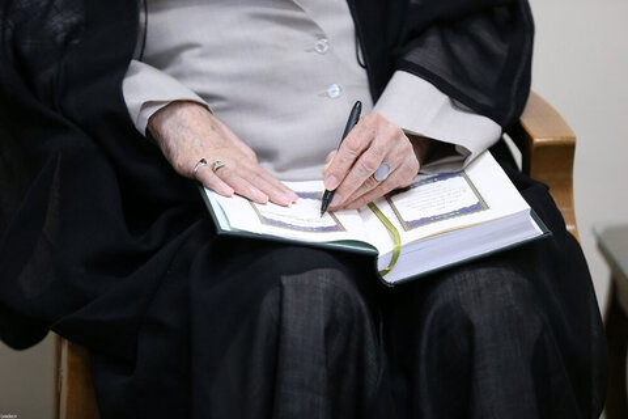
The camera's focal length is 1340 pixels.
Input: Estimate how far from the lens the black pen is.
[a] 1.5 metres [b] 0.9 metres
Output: [a]
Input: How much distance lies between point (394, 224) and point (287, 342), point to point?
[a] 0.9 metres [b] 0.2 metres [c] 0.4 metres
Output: [b]
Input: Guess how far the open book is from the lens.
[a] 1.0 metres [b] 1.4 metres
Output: [b]
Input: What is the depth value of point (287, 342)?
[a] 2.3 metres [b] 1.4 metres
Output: [b]
